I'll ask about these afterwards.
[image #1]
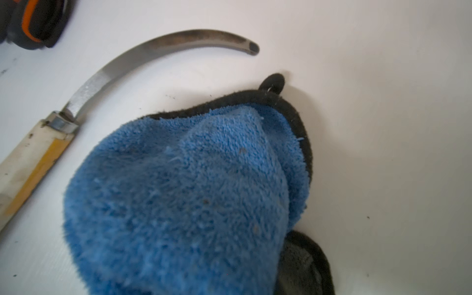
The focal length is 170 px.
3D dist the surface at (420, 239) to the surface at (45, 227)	27.9 cm
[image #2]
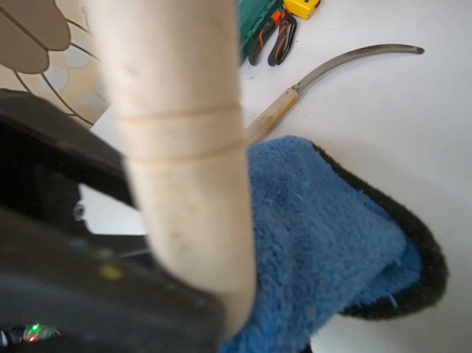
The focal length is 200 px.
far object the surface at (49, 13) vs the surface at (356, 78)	the surface at (49, 13)
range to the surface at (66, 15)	39.8 cm
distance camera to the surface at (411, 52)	27.5 cm
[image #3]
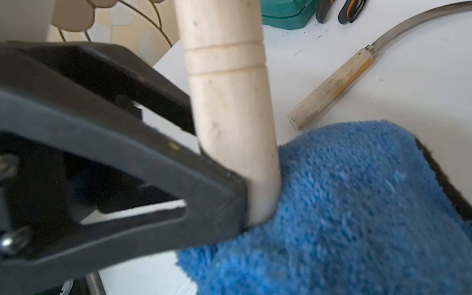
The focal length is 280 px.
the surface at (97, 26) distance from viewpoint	56.5 cm
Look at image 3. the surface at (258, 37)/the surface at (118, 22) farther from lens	the surface at (118, 22)
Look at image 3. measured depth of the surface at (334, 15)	40.4 cm
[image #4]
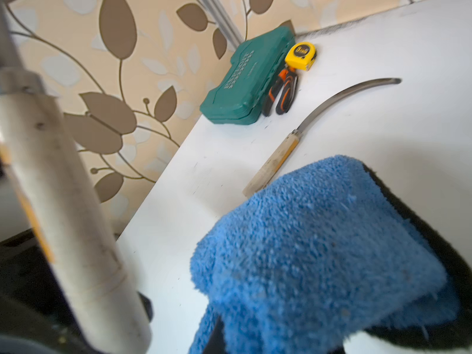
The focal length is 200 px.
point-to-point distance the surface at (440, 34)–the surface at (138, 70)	67.1 cm
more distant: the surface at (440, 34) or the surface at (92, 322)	the surface at (440, 34)
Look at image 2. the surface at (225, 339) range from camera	5.7 cm
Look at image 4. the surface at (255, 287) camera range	6.6 cm
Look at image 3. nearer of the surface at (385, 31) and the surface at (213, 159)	the surface at (213, 159)
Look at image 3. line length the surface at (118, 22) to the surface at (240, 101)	61.1 cm
